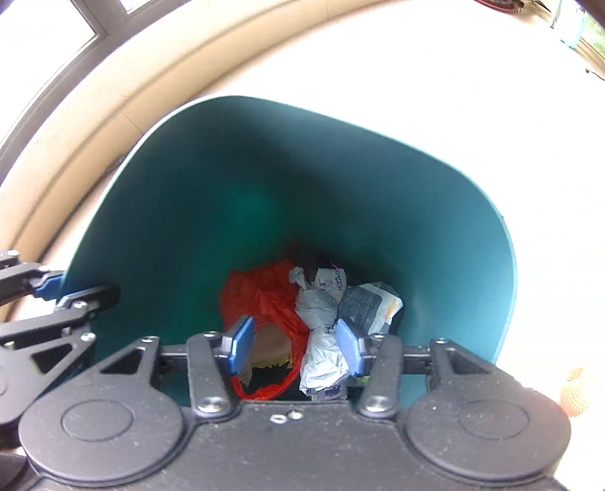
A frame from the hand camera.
Point 381,115 appears at a camera distance of 0.44 meters.
Relative to the camera, point 426,87 sits at a depth of 0.45 meters.
Going straight from point 207,473 to point 381,115 covers 0.54 meters.
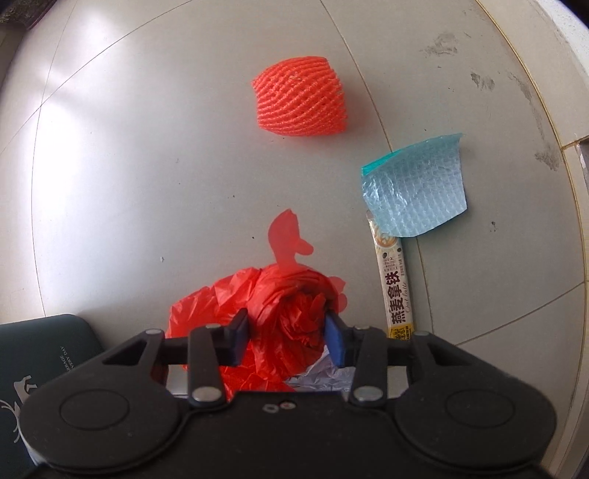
Point 211,116 appears at a camera distance of 0.28 meters.
Relative to the camera, point 371,276 sits at a depth of 0.26 meters.
Going straight from point 211,116 to point 387,278 covers 0.27 meters.
